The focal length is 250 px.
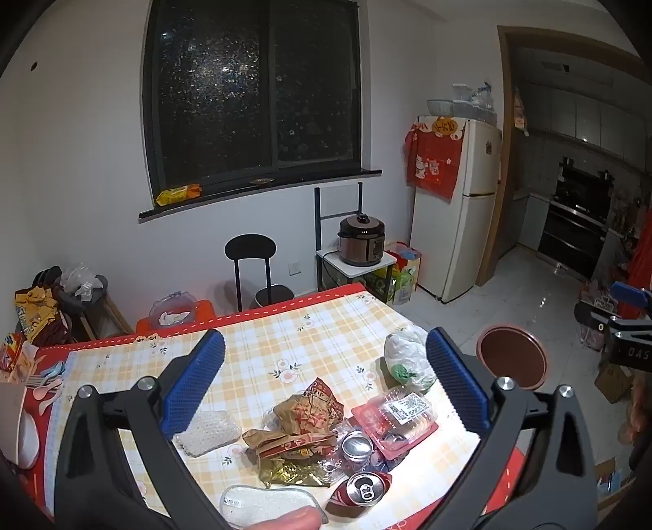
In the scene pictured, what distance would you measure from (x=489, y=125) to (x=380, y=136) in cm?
79.1

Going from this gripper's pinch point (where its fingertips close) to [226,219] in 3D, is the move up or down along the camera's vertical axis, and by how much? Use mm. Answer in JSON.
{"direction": "up", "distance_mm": 265}

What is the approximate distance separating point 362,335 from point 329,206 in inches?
45.45

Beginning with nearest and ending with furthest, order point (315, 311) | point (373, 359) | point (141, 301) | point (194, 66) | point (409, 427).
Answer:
point (409, 427) < point (373, 359) < point (315, 311) < point (194, 66) < point (141, 301)

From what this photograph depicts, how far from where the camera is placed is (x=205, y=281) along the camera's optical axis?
1.370 metres

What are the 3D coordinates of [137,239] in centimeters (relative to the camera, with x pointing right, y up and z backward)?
(-100.5, 11.5, -106.1)

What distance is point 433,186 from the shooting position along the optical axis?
1.590m

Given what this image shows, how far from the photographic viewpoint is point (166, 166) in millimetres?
1100

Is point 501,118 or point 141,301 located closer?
point 141,301

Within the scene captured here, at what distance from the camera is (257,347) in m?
0.583

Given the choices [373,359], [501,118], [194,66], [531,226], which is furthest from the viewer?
[531,226]

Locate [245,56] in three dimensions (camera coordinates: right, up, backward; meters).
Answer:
(-0.465, 1.179, -1.034)

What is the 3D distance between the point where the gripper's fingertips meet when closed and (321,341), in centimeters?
49.7

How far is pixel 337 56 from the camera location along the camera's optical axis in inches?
51.16

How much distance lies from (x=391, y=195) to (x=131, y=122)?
5.956ft

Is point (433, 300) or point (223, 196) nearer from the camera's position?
point (223, 196)

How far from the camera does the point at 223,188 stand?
50.37 inches

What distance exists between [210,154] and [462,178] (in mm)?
1526

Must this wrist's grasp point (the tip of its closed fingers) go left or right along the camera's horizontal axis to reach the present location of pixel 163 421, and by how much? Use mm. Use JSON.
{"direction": "left", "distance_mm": 52}

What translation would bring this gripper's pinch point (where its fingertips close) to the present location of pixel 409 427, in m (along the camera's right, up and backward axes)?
(0.151, -0.267, -0.234)

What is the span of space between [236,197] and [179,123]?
554 mm

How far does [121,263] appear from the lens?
41.16 inches

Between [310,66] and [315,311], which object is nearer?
[315,311]

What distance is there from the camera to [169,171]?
3.665 feet

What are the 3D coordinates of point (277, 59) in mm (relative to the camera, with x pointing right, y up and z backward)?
(-294, 1224, -1142)

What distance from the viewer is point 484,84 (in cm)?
111.0

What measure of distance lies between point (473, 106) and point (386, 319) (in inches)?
59.27
